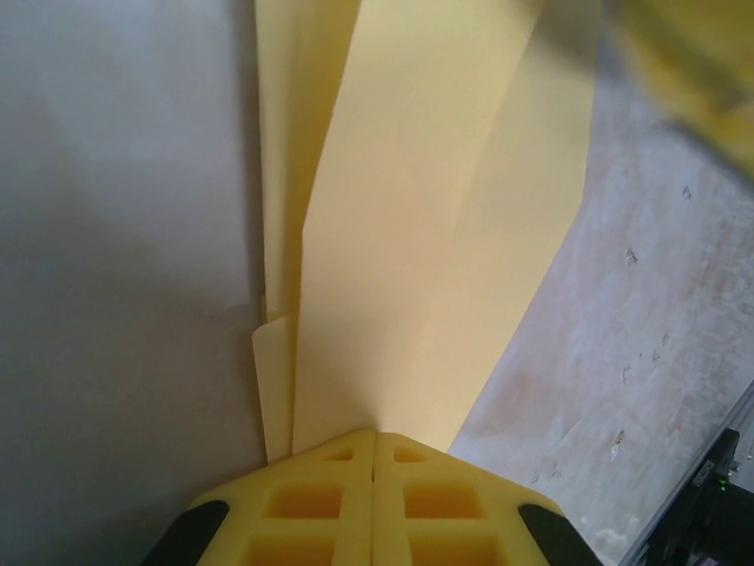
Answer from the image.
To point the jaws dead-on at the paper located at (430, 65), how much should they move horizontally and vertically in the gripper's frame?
1.0 centimeters right, 7.1 centimeters up.
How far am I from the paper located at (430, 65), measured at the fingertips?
Around 7.4 centimeters.
